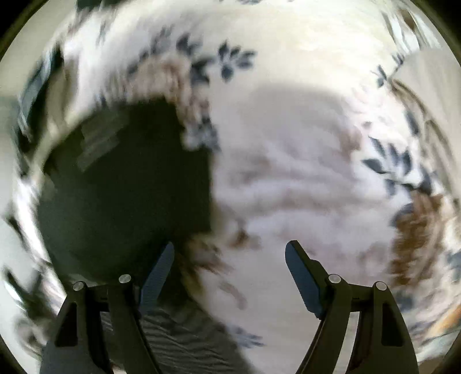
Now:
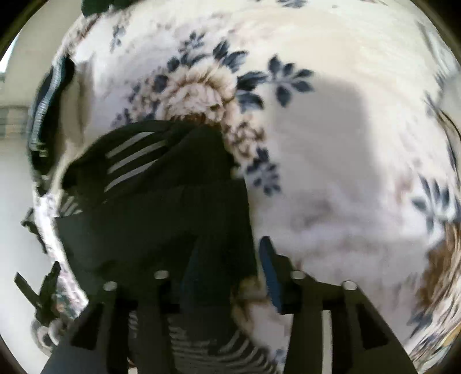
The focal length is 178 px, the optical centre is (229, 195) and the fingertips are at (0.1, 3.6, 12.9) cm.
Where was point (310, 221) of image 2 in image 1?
[249, 176]
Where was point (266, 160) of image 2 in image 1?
[209, 125]
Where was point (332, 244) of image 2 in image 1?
[275, 201]
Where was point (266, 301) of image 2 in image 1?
[216, 266]
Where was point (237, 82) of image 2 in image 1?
[191, 66]
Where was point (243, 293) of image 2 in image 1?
[190, 256]
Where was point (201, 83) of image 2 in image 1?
[163, 68]
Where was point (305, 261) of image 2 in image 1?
[249, 219]
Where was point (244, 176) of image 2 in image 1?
[190, 140]
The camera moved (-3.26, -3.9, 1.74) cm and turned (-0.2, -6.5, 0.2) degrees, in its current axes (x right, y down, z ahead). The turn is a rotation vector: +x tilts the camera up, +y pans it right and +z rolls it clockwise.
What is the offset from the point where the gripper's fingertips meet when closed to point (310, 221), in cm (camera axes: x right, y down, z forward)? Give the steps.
Match in image 1: (249, 176)
Lens distortion: small
With the camera's turn undone = (249, 176) rotated by (0.2, 6.5, -0.2) degrees = (270, 175)
Parallax in y = 175 - 221 = -46 px
Pixels from centre = 175 - 195 = -20 px
Depth = (focal length · move down - pixels from centre · move ahead) / parallax = (178 · (-3.9) - (-20) · 1.74) / (-46) = (-694.2 - (-34.8)) / (-46) = -659.4 / (-46) = 14.3 cm
Right of the camera ≈ 7.1 cm
Down from the camera ≈ 2.3 cm
From the fingertips = (right, down, depth) - fingertips = (7.1, 2.3, 14.3) - (0.1, 3.6, 12.9) = (7.0, -1.3, 1.4) cm
Between the fingers? no
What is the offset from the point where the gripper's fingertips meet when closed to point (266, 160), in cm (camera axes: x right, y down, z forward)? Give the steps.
Match in image 1: (209, 125)
Lens distortion: small
With the camera's turn undone = (209, 125) rotated by (0.2, 6.5, -0.2) degrees = (229, 125)
Parallax in x = 229 - 266 = -37 px
Pixels from centre = 229 - 229 = 0 px
Depth = (focal length · move right - pixels from centre · move ahead) / parallax = (178 · (-3.26) - 0 · 1.74) / (-37) = (-580.28 - 0) / (-37) = -580.28 / (-37) = 15.7 cm
Right of the camera = (x - centre x) · depth / focal length = (266 - 229) · 15.7 / 178 = 3.3 cm
Down from the camera = (y - centre y) · depth / focal length = (160 - 195) · 15.7 / 178 = -3.1 cm
From the fingertips = (right, down, depth) - fingertips = (3.3, -3.1, 15.7) - (0.1, 3.6, 12.9) = (3.2, -6.7, 2.8) cm
Between the fingers? no
